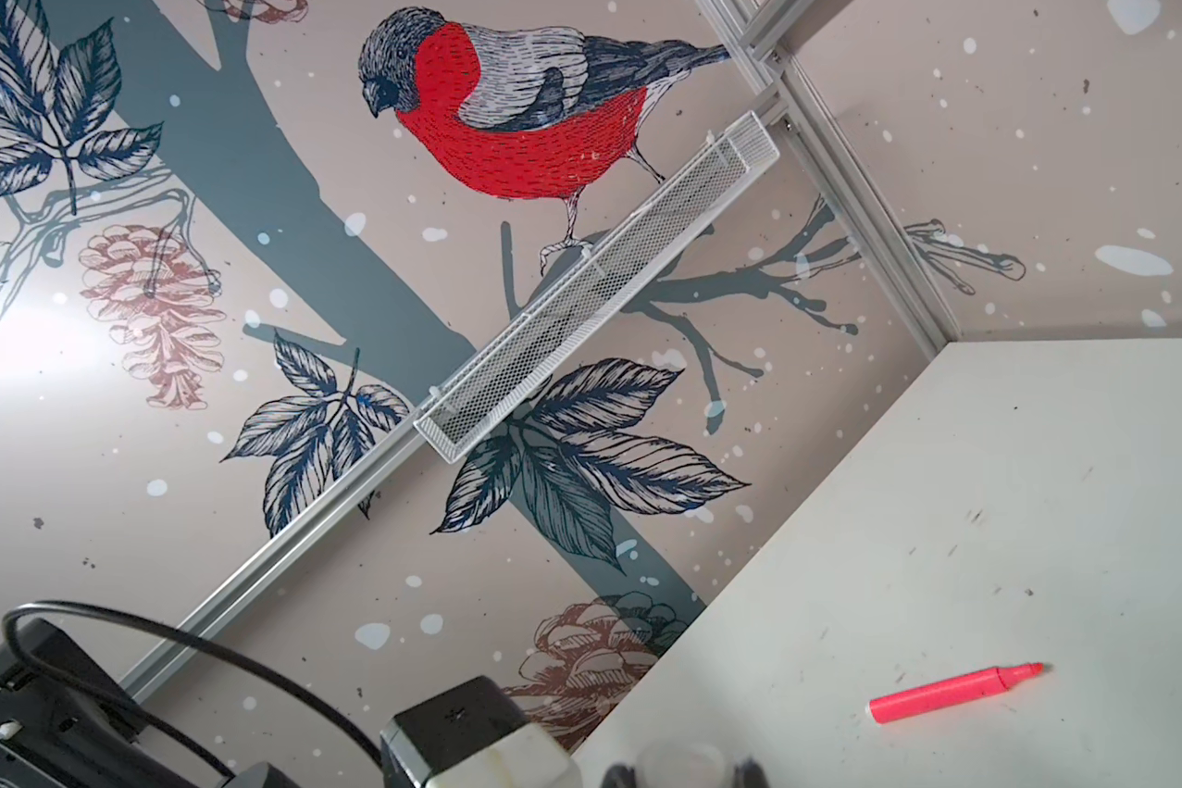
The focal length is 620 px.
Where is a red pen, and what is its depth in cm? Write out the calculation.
Position in the image: (992, 681)
Edge pixels: (870, 712), (1043, 668)
Apparent span = sqrt((1043 - 870)^2 + (712 - 668)^2) = 179 px
Physical span: about 11.7 cm
Distance from the camera = focal length * physical span / apparent span = 620 * 11.7 / 179 = 40.5 cm
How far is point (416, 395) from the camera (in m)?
0.68
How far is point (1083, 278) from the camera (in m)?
0.62
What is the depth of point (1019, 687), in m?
0.40
